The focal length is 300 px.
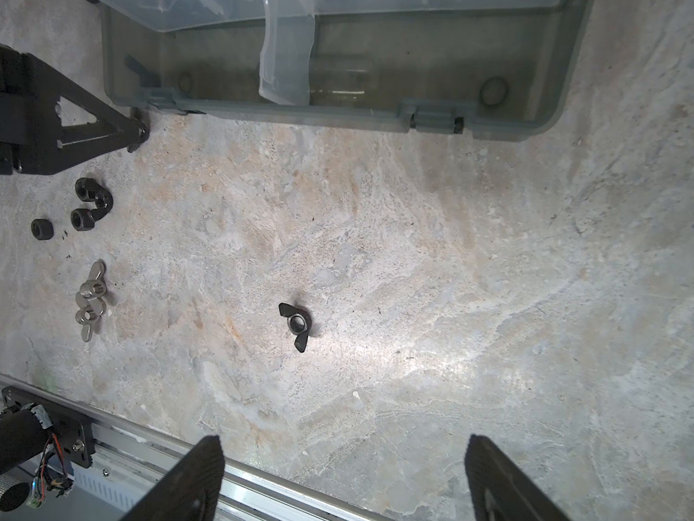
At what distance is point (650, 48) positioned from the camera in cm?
16.0

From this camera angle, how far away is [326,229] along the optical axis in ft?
0.775

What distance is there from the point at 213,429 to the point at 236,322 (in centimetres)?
12.2

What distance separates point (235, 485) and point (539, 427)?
29.3 centimetres

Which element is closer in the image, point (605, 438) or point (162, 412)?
point (605, 438)

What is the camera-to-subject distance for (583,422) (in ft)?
0.619

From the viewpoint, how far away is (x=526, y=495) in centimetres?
6.5

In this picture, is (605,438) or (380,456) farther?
(380,456)

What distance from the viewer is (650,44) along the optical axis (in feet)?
0.526

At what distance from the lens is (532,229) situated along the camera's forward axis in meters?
0.187

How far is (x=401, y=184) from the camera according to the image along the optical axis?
21.2 cm

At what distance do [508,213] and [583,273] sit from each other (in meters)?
0.053

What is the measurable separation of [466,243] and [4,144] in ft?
1.015

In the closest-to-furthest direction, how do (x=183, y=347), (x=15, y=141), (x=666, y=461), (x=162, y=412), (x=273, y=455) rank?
(x=666, y=461), (x=15, y=141), (x=273, y=455), (x=183, y=347), (x=162, y=412)

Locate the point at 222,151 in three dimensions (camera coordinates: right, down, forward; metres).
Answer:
(-0.106, -0.085, 0.262)

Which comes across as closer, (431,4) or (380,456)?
(431,4)

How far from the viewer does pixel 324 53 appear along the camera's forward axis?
0.218 metres

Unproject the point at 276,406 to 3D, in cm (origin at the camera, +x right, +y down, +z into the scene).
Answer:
(-6.7, 12.8, 27.6)

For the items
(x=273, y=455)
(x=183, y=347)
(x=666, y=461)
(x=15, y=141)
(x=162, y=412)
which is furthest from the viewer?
(x=162, y=412)

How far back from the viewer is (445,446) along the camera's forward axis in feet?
0.730

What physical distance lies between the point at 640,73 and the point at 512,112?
57 mm

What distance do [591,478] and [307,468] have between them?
21.7 cm

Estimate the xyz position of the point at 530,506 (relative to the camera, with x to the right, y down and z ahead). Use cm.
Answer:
(3.9, 4.8, 6.1)
